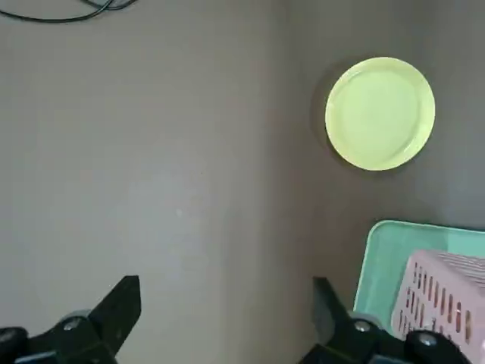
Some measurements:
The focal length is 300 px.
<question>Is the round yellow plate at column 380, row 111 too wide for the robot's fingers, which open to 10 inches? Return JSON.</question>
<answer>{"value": false}</answer>
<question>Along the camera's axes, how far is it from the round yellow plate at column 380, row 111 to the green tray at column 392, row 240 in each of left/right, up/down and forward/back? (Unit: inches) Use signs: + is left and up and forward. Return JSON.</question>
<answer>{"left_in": -1.6, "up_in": -9.0, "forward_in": 1.3}</answer>
